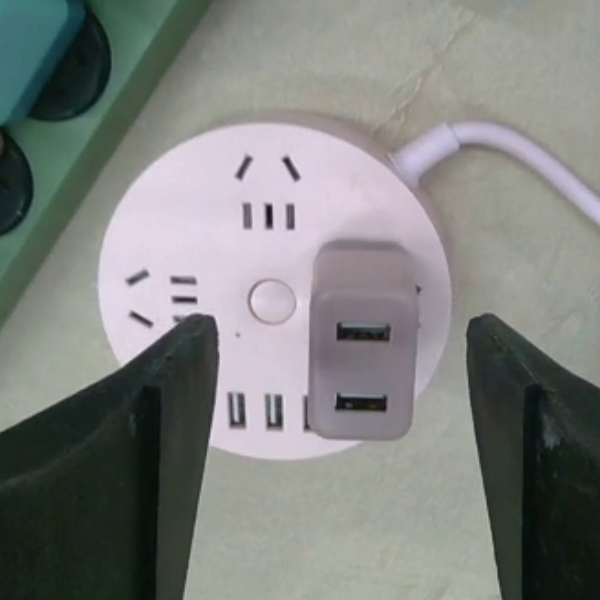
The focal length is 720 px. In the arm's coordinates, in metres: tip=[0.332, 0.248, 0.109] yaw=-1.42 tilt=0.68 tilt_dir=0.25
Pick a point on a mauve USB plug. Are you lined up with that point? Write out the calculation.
Mauve USB plug: pixel (359, 339)
Where the gripper would land if it went straight down: (351, 300)
Gap right in the picture ≈ 0.002 m
Gap up in the picture ≈ -0.009 m
Picture right, in the arm's axes = (cos(yaw), sin(yaw)) = (cos(-1.42), sin(-1.42)) = (0.150, -0.989)
Picture up, in the arm's axes = (-sin(yaw), cos(yaw)) = (0.989, 0.150)
Move = gap right · picture right + gap up · picture up = 0.002 · (0.150, -0.989) + (-0.009) · (0.989, 0.150) = (-0.009, -0.003) m
Goal = tip + move = (0.332, 0.248) + (-0.009, -0.003) = (0.323, 0.245) m
Length of the move = √((-0.009)² + (-0.003)²) = 0.009 m
Lined up (within 0.02 m)? 0.009 < 0.02, so yes
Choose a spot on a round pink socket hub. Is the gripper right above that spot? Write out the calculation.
Round pink socket hub: pixel (211, 246)
Where the gripper would land if it went straight down: (351, 300)
Gap right in the picture ≈ -0.045 m
Gap up in the picture ≈ 0.004 m
Picture right, in the arm's axes = (cos(yaw), sin(yaw)) = (cos(-1.42), sin(-1.42)) = (0.150, -0.989)
Picture up, in the arm's axes = (-sin(yaw), cos(yaw)) = (0.989, 0.150)
Move = gap right · picture right + gap up · picture up = -0.045 · (0.150, -0.989) + 0.004 · (0.989, 0.150) = (-0.003, 0.045) m
Goal = tip + move = (0.332, 0.248) + (-0.003, 0.045) = (0.329, 0.293) m
Length of the move = √((-0.003)² + 0.045²) = 0.045 m
Lined up (within 0.02 m)? 0.045 ≥ 0.02, so no
